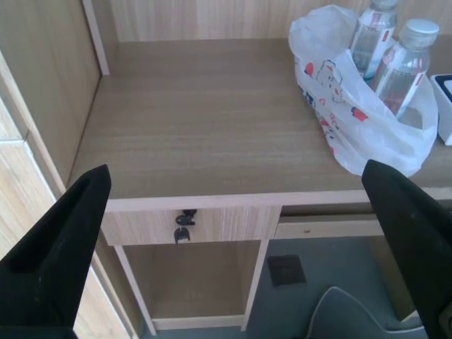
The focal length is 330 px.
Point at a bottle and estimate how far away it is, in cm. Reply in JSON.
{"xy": [402, 67], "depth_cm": 40.7}
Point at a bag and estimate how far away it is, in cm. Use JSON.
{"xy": [367, 135], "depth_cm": 43.4}
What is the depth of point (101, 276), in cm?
64.0
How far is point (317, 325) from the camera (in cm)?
98.9
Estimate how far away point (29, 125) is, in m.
0.38
